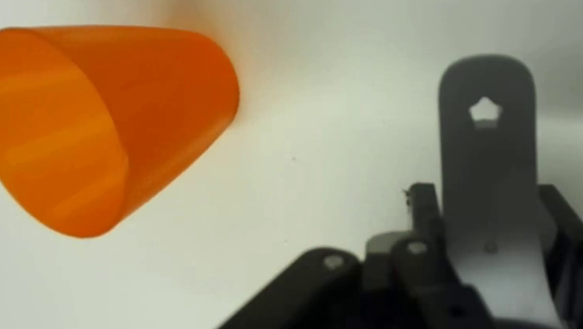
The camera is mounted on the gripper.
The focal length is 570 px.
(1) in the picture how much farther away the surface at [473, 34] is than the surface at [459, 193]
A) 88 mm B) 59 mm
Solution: B)
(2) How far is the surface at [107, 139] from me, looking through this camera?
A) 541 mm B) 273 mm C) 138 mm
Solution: B)
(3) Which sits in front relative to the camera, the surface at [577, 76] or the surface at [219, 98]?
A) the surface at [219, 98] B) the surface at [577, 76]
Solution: B)
